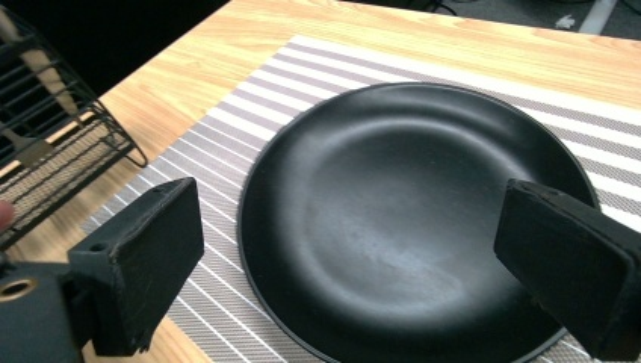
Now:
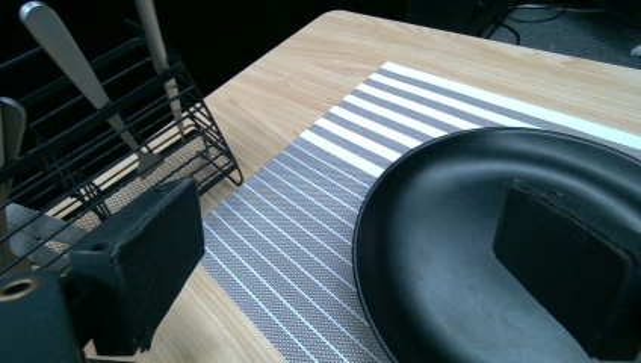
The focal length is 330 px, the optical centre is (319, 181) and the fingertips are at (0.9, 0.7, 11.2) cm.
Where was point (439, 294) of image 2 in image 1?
[323, 246]
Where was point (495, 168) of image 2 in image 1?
[383, 123]
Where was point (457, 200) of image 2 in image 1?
[347, 156]
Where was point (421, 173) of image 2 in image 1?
[312, 134]
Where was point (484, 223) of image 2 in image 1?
[370, 174]
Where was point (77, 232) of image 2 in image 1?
out of view
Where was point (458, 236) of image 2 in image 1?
[345, 189]
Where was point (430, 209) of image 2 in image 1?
[320, 167]
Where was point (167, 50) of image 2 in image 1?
[17, 21]
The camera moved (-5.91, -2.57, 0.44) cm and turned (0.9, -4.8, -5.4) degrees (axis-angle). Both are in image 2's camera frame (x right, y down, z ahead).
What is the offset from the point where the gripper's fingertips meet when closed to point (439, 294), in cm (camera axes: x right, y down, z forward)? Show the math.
Match in image 1: (323, 246)
Lens distortion: small
With the camera's turn undone = (323, 246) rotated by (-0.9, 4.8, 5.4) degrees = (344, 253)
Shift in x = 344 − 439 = -95 px
Pixels from centre = 344 − 319 = 25 px
Depth = (focal length × move right − pixels from centre × move ahead) ÷ shift = (330 × (-5.91) − 25 × 0.44) ÷ (-95) = (-1950.3 − 11) ÷ (-95) = -1961.3 ÷ (-95) = 20.6 cm
Right of the camera = (x − centre x) × depth ÷ focal length = (439 − 319) × 20.6 ÷ 330 = 7.5 cm
Down from the camera = (y − centre y) × depth ÷ focal length = (294 − 181) × 20.6 ÷ 330 = 7.1 cm
From the fingertips = (right, down, depth) − fingertips = (7.5, 7.1, 20.6) − (0.9, 0.7, 11.2) = (6.6, 6.4, 9.4) cm
Between the fingers? no
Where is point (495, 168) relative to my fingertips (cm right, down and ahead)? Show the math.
Match in image 1: (383, 123)
Lens distortion: small
With the camera's turn undone = (383, 123) rotated by (-0.9, 4.8, 5.4) degrees = (417, 135)
Shift in x = 417 − 495 = -78 px
Pixels from centre = 417 − 319 = 98 px
Depth = (focal length × move right − pixels from centre × move ahead) ÷ shift = (330 × (-5.91) − 98 × 0.44) ÷ (-78) = (-1950.3 − 43.12) ÷ (-78) = -1993.42 ÷ (-78) = 25.6 cm
Right of the camera = (x − centre x) × depth ÷ focal length = (495 − 319) × 25.6 ÷ 330 = 13.7 cm
Down from the camera = (y − centre y) × depth ÷ focal length = (168 − 181) × 25.6 ÷ 330 = -1.0 cm
From the fingertips = (right, down, depth) − fingertips = (13.7, -1.0, 25.6) − (0.9, 0.7, 11.2) = (12.8, -1.7, 14.4) cm
Between the fingers? no
